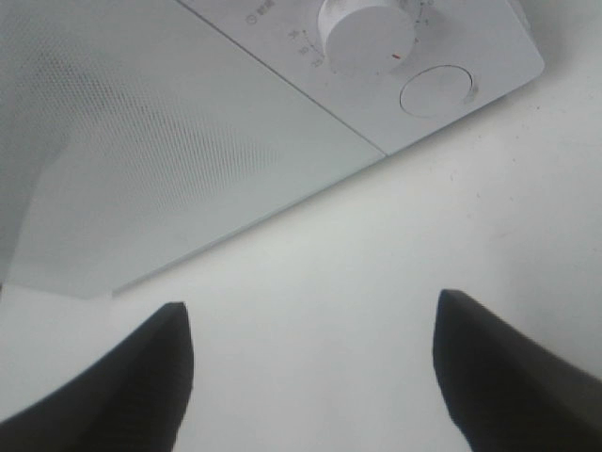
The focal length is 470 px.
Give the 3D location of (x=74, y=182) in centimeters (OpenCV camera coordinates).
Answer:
(-13.4, -1.6, 28.0)

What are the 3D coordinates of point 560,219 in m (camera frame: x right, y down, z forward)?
(0.121, 0.005, 0.222)

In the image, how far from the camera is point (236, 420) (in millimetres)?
304

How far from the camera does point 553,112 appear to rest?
24.4 cm

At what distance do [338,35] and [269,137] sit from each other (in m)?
0.08

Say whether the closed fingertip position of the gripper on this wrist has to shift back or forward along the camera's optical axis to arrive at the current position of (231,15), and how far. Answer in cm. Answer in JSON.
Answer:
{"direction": "forward", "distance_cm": 6.8}

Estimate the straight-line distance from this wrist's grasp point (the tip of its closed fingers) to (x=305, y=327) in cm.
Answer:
18.1

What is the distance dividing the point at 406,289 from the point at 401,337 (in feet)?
0.09

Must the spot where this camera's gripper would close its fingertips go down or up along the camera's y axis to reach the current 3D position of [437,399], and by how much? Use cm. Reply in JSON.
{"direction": "down", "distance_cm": 6.0}

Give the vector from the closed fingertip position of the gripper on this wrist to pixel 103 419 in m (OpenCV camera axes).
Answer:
(-0.038, 0.008, -0.031)

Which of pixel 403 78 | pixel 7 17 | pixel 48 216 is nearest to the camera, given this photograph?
pixel 7 17

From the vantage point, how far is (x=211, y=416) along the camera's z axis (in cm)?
32.0

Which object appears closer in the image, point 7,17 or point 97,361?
point 97,361

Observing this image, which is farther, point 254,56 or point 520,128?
point 520,128

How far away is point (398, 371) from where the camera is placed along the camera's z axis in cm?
24.5

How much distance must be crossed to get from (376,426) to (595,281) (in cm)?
12.4

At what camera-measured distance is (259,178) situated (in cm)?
28.6

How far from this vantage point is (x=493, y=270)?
23.3 cm

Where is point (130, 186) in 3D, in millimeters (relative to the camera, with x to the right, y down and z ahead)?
(-105, -14, 289)

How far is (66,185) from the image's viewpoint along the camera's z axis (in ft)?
0.93

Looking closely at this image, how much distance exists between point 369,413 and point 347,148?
142 millimetres

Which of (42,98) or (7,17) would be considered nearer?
(7,17)

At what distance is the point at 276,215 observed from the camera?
1.162ft

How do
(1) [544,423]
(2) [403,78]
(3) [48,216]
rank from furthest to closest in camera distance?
(3) [48,216] > (2) [403,78] > (1) [544,423]

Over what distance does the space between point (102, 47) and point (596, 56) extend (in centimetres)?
23.6

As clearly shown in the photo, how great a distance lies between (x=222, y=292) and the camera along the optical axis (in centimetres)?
36.2

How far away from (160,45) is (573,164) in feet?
0.65
